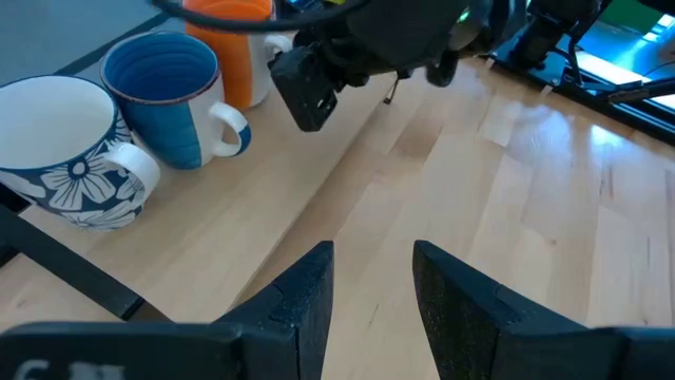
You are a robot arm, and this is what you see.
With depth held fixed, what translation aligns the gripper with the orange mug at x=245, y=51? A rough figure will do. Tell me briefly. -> About 0.10 m to the left and 0.07 m up.
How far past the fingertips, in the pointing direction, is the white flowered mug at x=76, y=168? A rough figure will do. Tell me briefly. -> I'd say 0.11 m.
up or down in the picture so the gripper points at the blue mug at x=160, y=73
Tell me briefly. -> Direction: up.
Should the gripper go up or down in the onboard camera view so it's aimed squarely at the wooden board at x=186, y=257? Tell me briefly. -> That's a move down.
